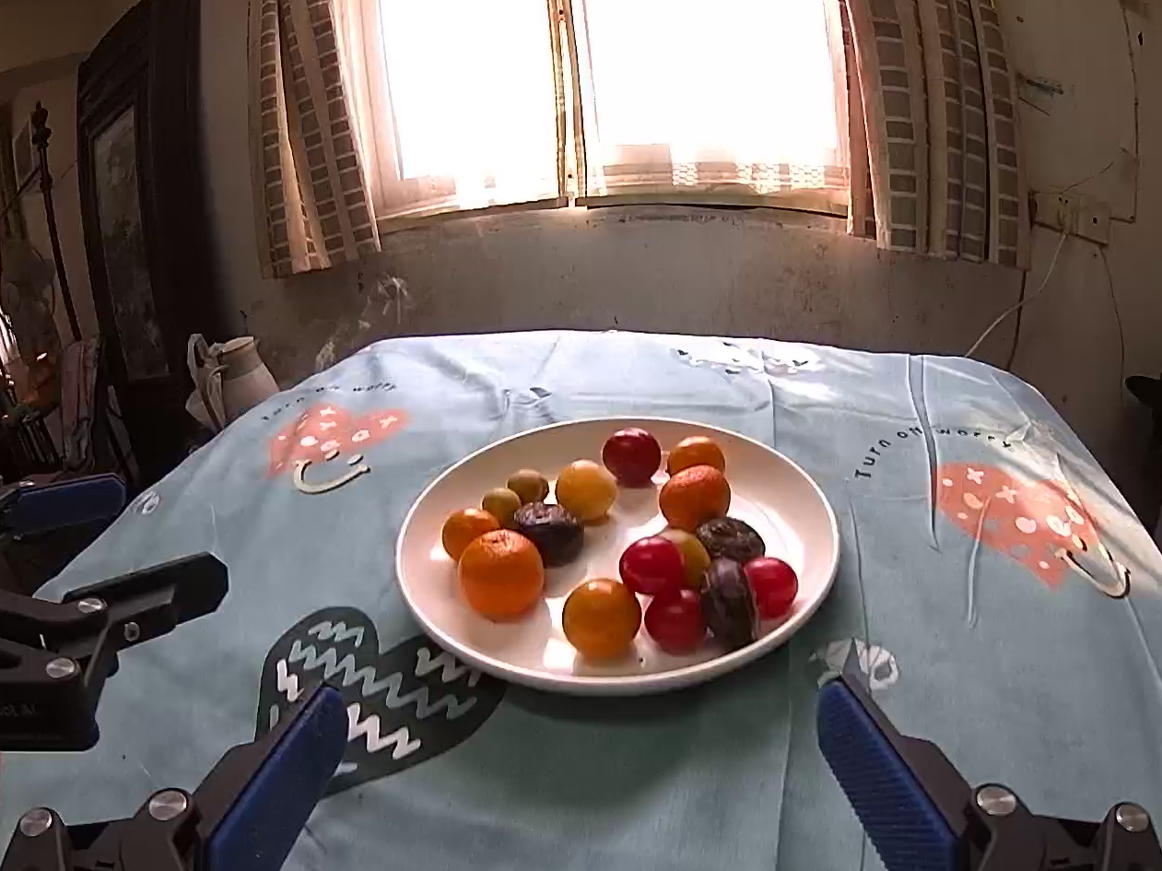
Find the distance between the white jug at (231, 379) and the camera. Around 94.8 centimetres.
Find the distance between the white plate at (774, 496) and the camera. Around 35.2 centimetres.
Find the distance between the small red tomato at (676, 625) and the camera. Around 25.9 centimetres.
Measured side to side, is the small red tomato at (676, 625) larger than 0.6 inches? Yes.
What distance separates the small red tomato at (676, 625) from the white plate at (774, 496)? Around 13.8 centimetres.
